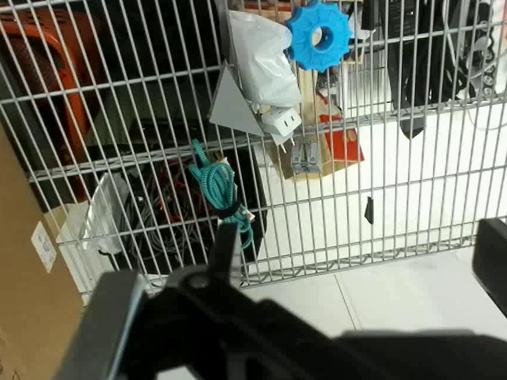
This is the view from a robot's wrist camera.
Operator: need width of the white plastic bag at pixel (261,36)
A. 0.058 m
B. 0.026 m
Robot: A.
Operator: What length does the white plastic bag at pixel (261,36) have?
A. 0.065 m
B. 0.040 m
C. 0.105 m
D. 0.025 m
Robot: C.
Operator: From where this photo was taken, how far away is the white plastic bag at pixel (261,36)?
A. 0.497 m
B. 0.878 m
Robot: A.
